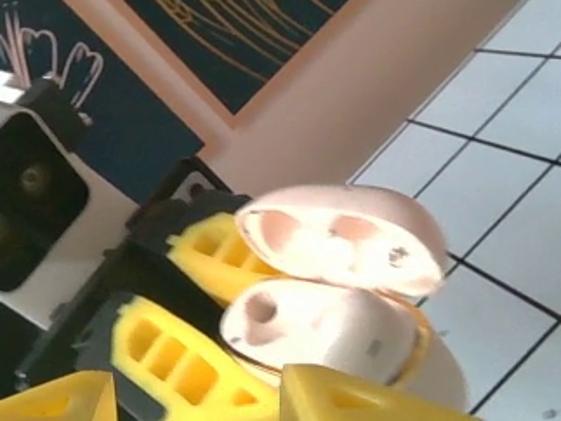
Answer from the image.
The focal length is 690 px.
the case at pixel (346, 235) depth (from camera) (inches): 6.1
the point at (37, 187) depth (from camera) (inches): 7.7
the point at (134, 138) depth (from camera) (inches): 27.9
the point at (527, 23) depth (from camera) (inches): 27.3
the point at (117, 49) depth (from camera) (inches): 26.7
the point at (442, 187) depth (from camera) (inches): 23.9
